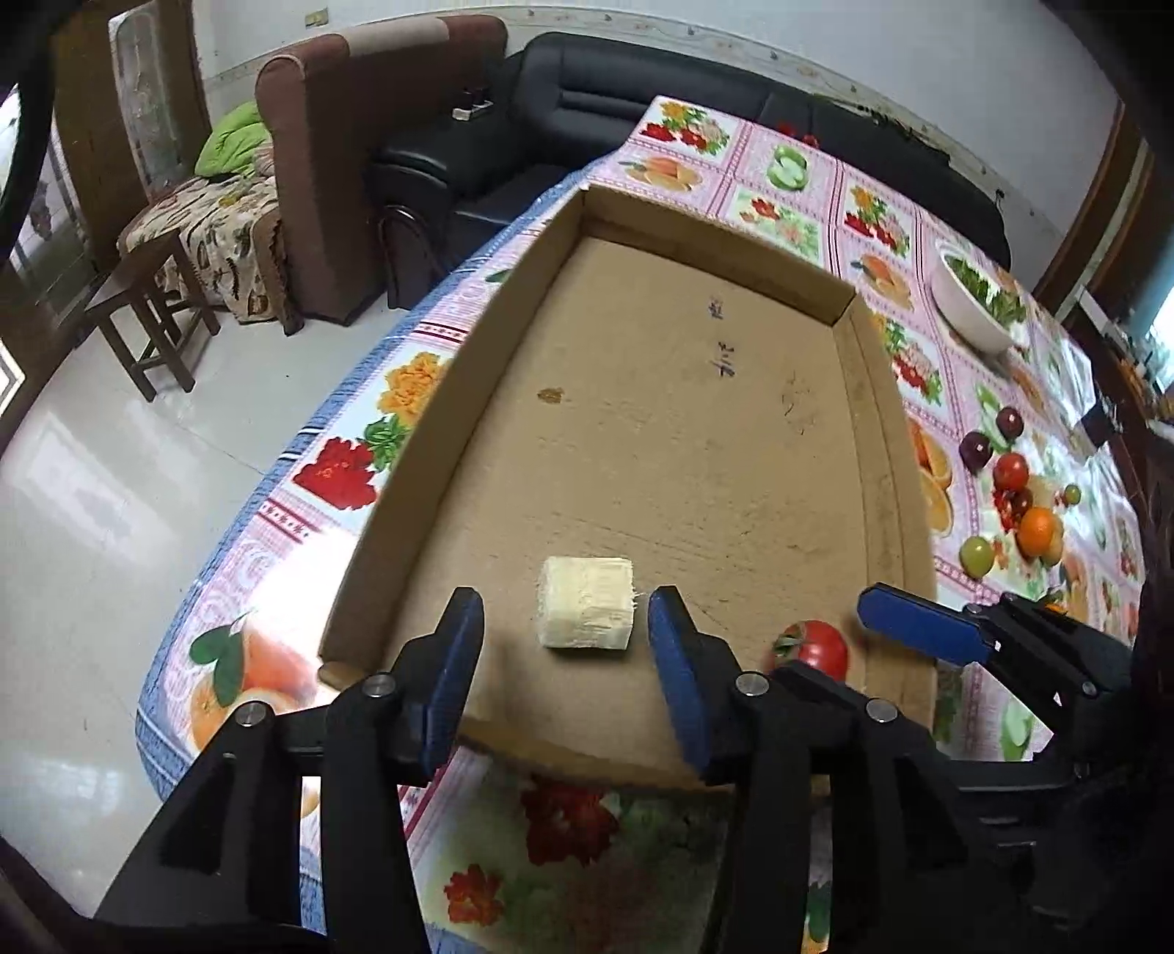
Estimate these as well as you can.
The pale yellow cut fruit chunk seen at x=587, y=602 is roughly 2.8 cm across.
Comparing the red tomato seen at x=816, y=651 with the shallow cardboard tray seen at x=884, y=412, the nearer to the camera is the red tomato.
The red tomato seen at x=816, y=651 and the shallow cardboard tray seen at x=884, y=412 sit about 15.0 cm from each other.
